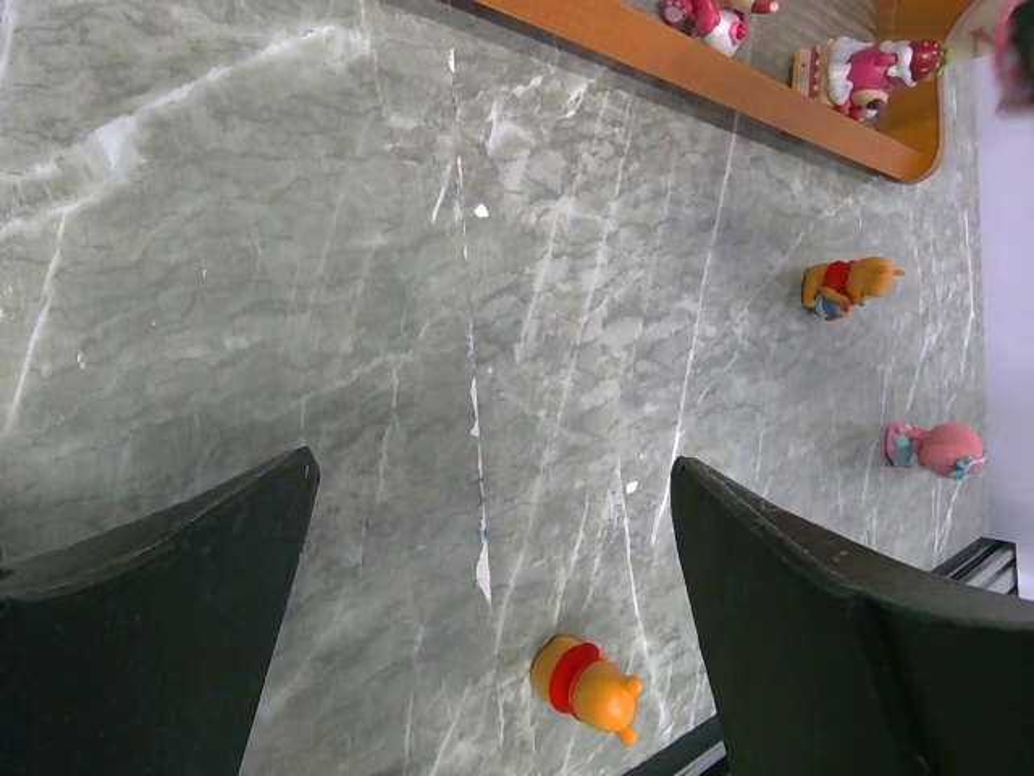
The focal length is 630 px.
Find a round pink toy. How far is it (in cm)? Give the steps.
Location: (949, 448)
Edges: (934, 472), (935, 427)
Size in the image = sqrt((935 - 934)^2 + (472 - 427)^2) = 45 px
True size ≈ 3.2 cm
Distance from the camera = focal length * true size / size in the image = 630 * 3.2 / 45 = 44.8 cm
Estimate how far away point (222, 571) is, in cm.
10.4
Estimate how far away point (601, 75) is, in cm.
28.6
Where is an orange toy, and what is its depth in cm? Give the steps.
Location: (584, 686)
Edges: (576, 718), (607, 658)
Size in the image = sqrt((607 - 576)^2 + (718 - 658)^2) = 68 px
True size ≈ 2.5 cm
Distance from the camera = focal length * true size / size in the image = 630 * 2.5 / 68 = 23.2 cm
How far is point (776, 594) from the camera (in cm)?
8.7
